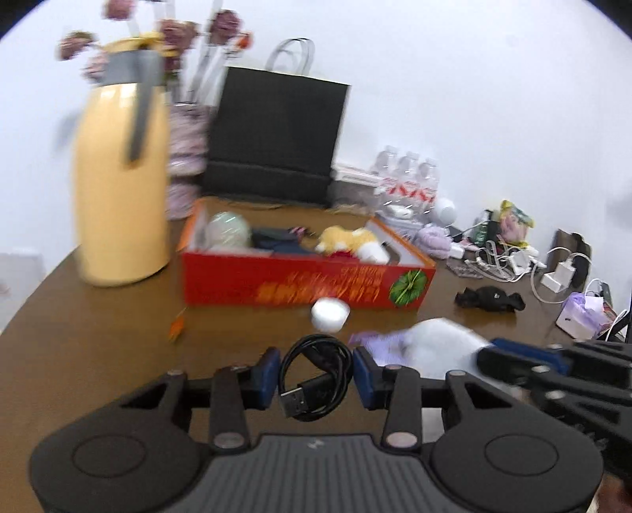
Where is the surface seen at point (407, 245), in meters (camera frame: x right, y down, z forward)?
(0.141, -0.062, 0.451)

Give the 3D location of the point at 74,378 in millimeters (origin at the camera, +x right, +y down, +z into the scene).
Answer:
(-215, 83, 182)

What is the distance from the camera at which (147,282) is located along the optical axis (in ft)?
1.089

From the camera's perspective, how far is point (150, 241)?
0.325 metres

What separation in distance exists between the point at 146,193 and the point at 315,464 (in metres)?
0.345

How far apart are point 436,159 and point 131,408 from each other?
83.1 cm

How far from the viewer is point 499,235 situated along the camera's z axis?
0.817 meters

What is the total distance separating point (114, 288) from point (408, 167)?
69.2cm

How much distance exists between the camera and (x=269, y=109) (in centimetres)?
48.4

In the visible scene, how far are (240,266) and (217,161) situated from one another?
1.067 feet

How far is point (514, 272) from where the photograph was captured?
0.711 meters

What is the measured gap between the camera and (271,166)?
54.0cm

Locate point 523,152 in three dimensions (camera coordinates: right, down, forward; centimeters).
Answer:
(69.1, -44.5, 73.2)

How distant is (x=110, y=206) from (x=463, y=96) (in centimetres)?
84.8

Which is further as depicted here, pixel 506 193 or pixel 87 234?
pixel 506 193

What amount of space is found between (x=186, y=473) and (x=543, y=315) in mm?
699

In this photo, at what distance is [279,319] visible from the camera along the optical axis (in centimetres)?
32.8

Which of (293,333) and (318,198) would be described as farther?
(318,198)

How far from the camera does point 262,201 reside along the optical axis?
568mm

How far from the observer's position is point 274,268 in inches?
12.34

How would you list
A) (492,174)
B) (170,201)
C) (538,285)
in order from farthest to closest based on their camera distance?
(492,174), (538,285), (170,201)

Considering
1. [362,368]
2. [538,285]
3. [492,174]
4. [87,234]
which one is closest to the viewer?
[362,368]

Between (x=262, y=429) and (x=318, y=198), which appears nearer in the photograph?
(x=262, y=429)
